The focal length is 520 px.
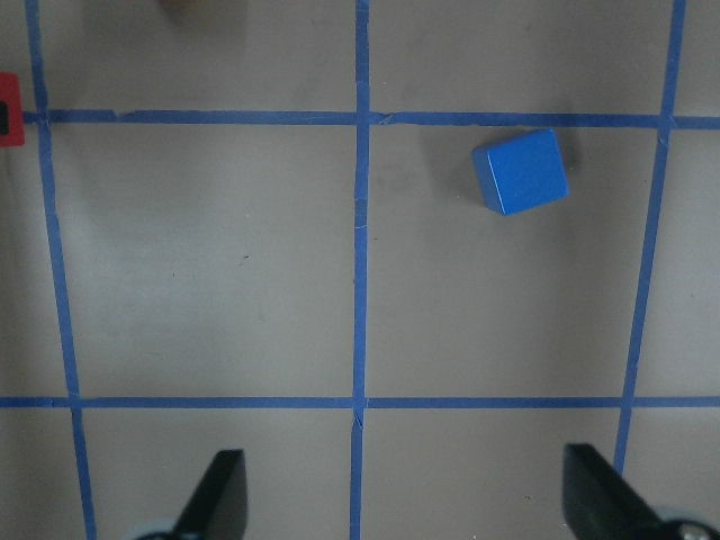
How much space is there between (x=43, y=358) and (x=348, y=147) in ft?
1.029

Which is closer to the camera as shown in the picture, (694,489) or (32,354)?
(32,354)

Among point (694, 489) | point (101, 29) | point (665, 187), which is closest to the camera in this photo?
point (101, 29)

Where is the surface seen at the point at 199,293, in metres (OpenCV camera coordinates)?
(-0.135, 0.019, 0.434)

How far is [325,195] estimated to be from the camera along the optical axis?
418mm

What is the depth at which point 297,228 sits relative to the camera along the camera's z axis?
16.68 inches

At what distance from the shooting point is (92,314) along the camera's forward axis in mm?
437

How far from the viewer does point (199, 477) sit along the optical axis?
0.474 m

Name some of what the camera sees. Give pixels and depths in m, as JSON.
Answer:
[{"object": "blue block", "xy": [519, 170], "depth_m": 0.366}]

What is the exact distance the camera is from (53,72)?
393 mm

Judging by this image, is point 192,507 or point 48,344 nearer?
point 192,507

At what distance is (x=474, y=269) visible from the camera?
0.434 meters

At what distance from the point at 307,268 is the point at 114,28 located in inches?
9.06

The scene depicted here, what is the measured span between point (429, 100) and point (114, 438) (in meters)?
0.394

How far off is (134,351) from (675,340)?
1.526 feet

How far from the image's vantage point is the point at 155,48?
0.391m

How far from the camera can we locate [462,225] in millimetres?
426

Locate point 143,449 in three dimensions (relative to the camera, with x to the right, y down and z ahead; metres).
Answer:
(-0.195, 0.160, 0.466)
